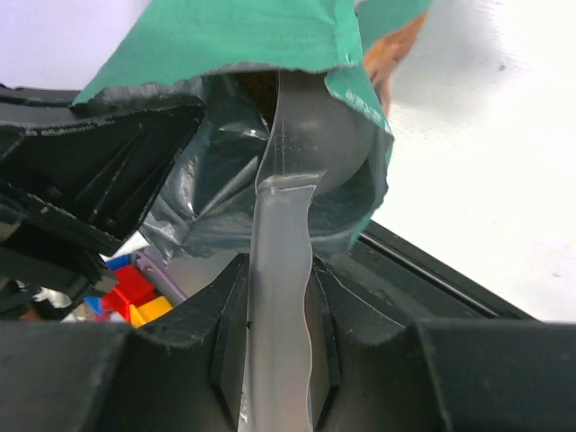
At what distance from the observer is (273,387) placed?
0.413 feet

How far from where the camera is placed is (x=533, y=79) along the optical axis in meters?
0.338

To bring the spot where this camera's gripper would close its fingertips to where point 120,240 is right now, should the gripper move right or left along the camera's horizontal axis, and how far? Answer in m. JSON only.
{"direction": "left", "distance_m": 0.075}

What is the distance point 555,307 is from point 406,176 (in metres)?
0.214

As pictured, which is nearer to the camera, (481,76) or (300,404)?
(300,404)

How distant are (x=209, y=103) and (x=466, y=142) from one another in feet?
1.040

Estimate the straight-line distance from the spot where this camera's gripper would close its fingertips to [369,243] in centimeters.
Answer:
37.5

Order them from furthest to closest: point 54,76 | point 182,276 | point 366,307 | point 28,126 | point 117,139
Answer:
1. point 182,276
2. point 54,76
3. point 117,139
4. point 28,126
5. point 366,307

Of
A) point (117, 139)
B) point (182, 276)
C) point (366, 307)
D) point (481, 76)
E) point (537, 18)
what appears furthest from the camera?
point (182, 276)

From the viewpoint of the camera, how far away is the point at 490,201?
39.0 cm

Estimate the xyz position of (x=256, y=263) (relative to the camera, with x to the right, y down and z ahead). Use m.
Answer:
(-0.011, 0.019, 0.138)

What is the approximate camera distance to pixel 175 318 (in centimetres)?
7.7

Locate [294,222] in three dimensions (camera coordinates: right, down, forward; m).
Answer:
(0.003, 0.003, 0.142)

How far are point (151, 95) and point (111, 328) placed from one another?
0.160 m

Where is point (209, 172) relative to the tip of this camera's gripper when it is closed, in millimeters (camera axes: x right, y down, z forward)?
(-35, -40, 26)

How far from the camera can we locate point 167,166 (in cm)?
17.6

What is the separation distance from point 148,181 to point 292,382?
0.114m

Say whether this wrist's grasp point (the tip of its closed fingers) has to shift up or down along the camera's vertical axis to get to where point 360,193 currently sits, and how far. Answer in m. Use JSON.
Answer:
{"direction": "up", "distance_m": 0.028}

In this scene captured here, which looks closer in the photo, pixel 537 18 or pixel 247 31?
pixel 247 31

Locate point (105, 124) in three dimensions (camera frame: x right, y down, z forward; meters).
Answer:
(-0.074, -0.037, 0.145)

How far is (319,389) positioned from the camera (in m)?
0.083

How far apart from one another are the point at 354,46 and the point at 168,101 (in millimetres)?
91

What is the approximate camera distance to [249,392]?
0.125 metres

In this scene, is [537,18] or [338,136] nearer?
[338,136]

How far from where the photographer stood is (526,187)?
0.366 meters

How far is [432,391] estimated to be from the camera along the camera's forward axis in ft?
0.102

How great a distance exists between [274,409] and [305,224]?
68 millimetres
